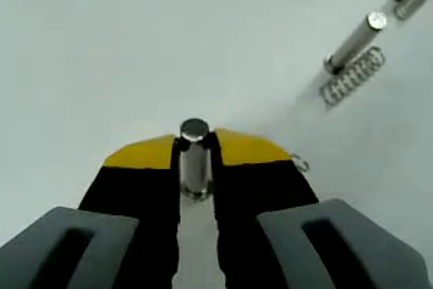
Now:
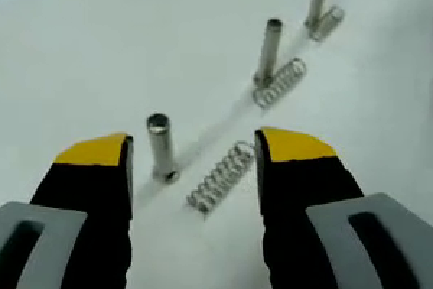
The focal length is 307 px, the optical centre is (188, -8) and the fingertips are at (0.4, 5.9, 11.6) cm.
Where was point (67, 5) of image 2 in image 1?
out of view
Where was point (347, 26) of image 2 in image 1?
[430, 7]
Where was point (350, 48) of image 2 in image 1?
[428, 35]
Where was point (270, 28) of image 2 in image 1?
[370, 24]
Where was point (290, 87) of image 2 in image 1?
[363, 81]
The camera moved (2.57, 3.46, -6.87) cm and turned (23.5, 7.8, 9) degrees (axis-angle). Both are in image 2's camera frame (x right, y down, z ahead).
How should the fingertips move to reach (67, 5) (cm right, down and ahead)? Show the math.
In image 1: out of view, so can't triangulate
Depth: about 33.4 cm
Right of the camera: about -14.0 cm
Down from the camera: about 1.5 cm
Offset = (right, down, depth) - fingertips = (-14.0, 1.5, 33.4) - (0.4, 5.9, 11.6) = (-14.4, -4.4, 21.8) cm
Would the fingertips close on that exact spot? no
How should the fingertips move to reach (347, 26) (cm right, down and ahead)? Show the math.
In image 1: (430, 7)
Lens distortion: too large to triangulate
Depth: about 28.8 cm
Right of the camera: about 16.5 cm
Down from the camera: about 3.6 cm
Offset = (right, down, depth) - fingertips = (16.5, 3.6, 28.8) - (0.4, 5.9, 11.6) = (16.1, -2.3, 17.2) cm
Would the fingertips close on that exact spot? no
